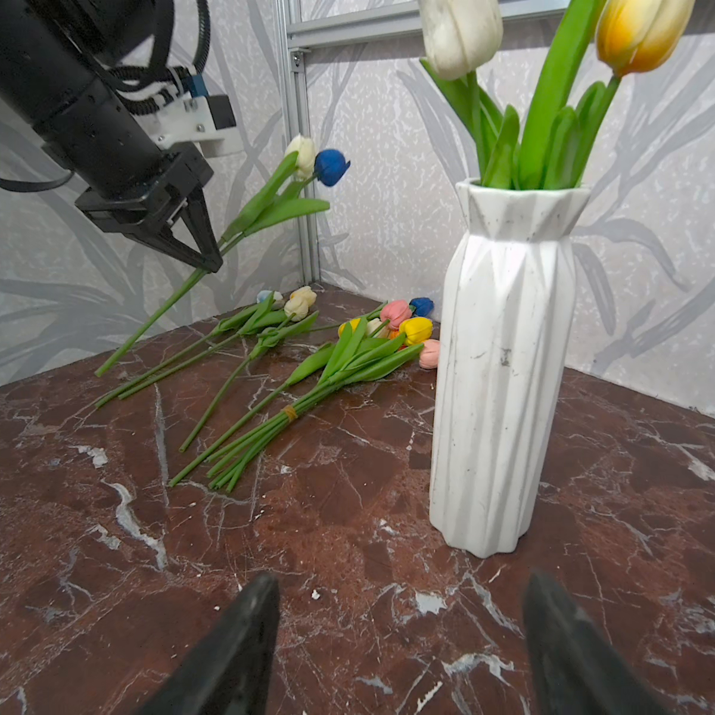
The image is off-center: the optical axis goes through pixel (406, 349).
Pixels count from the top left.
[request] camera frame (x right, y down, z forward): where is the white ribbed vase relative to the fingertip point, in cm?
[reply] (6.0, -8.6, 11.8)
